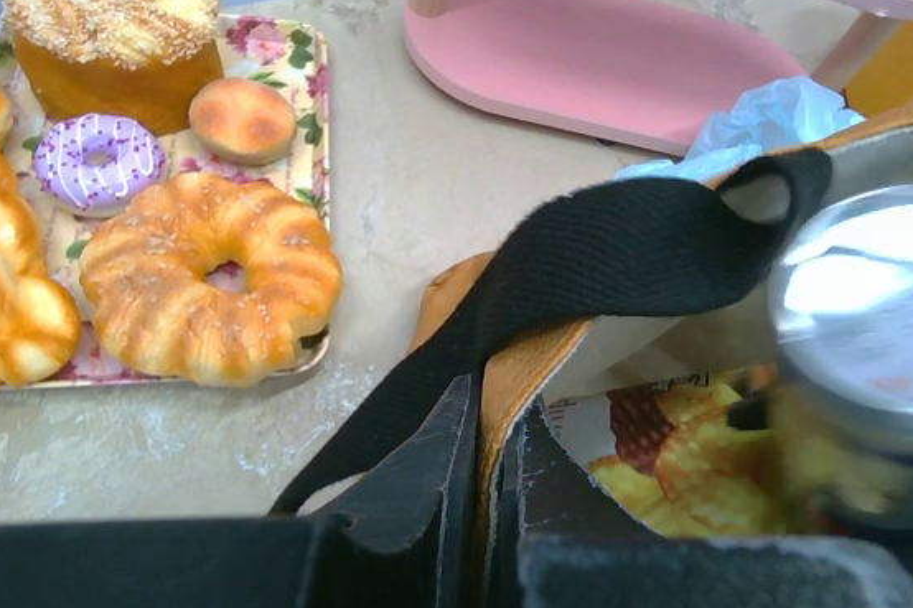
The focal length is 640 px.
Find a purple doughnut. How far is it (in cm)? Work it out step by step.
Position in the image: (96, 160)
Opposite edges: (51, 195), (141, 126)
Span in pixels = sqrt((141 - 51)**2 + (195 - 126)**2) = 113 px
Physical span ~ 6.5 cm
Distance from the camera = focal length * physical span / span in pixels = 640 * 6.5 / 113 = 36.8 cm
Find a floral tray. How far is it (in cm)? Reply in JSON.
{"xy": [282, 53], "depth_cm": 50.0}
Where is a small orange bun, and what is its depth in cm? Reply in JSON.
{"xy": [243, 119], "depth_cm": 41.7}
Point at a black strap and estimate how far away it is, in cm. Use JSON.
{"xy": [633, 246], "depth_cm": 11.9}
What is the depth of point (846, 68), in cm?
55.2
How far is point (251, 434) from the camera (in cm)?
36.3
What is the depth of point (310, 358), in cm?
38.2
